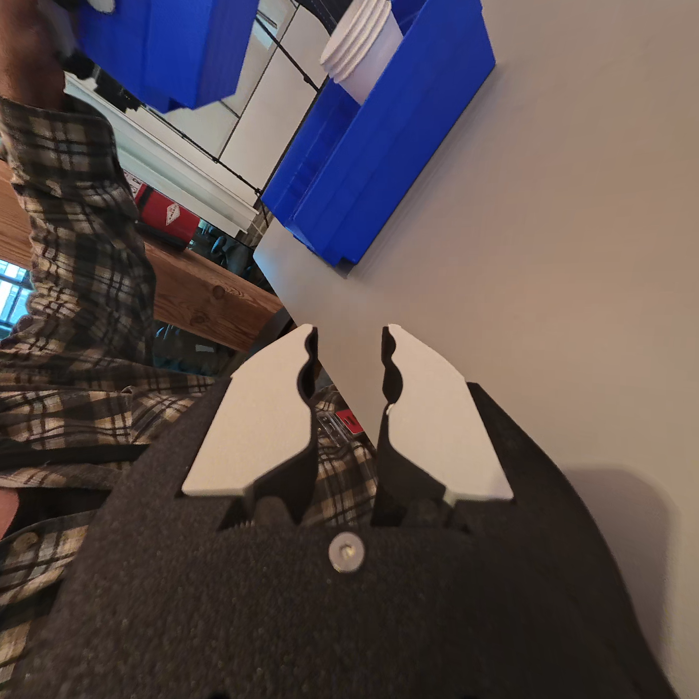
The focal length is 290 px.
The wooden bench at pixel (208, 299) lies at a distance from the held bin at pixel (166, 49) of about 58.8 cm.
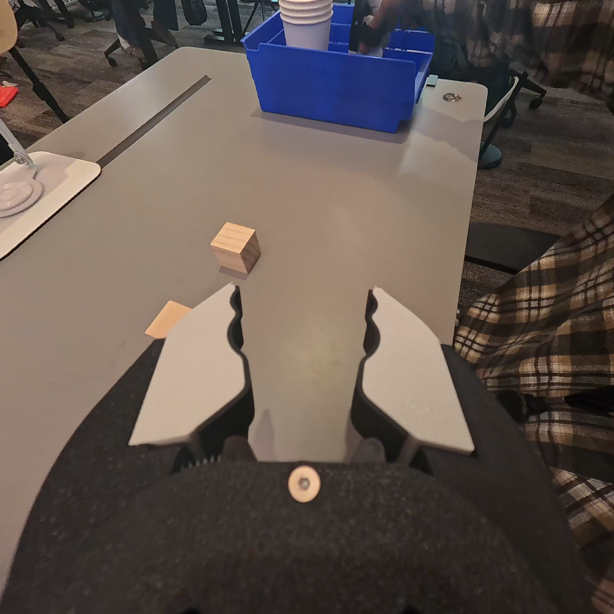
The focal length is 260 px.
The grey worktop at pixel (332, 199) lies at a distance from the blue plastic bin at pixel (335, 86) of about 20.4 cm.
